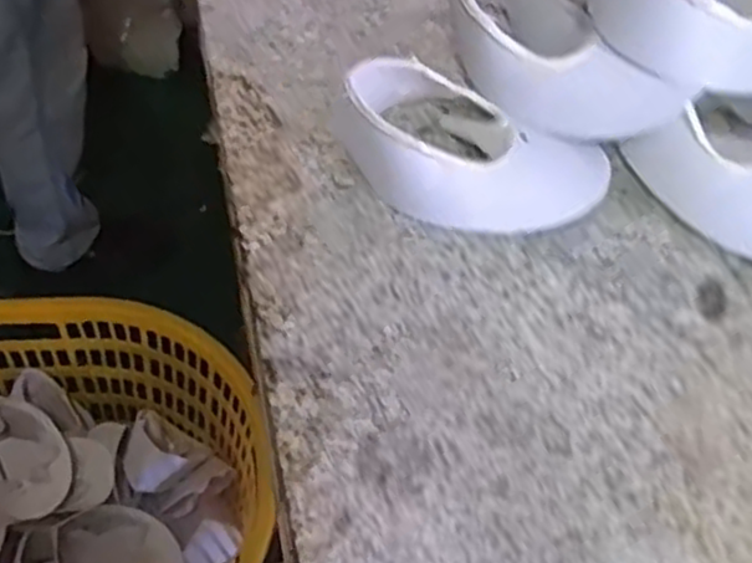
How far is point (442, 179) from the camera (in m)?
0.478
